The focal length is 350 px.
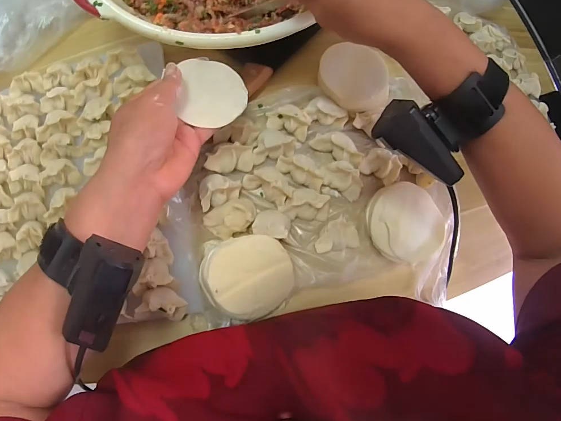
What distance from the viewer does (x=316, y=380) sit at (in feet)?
0.662

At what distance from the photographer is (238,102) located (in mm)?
297

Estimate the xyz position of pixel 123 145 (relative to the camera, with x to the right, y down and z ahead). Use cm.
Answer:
(-10.7, -4.5, 22.0)

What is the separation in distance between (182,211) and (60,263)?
13.3 centimetres

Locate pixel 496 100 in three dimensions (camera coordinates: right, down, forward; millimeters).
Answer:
(146, -71, 192)

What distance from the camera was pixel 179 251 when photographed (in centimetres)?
31.4

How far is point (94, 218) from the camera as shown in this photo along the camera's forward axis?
21.1 centimetres

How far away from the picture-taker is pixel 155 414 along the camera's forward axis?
185mm

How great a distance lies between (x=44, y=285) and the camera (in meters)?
0.195

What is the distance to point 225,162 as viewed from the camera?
0.337m

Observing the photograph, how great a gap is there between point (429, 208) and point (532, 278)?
0.472 ft

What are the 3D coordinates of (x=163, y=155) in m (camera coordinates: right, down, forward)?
(-0.083, -0.040, 0.237)

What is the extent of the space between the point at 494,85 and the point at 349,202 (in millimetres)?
200

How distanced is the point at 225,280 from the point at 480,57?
0.270 metres

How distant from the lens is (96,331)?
18.5 cm

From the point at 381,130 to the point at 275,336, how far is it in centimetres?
16.2

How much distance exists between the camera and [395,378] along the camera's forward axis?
7.71 inches

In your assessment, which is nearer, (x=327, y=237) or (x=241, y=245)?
(x=241, y=245)

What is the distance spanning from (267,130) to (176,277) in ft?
0.555
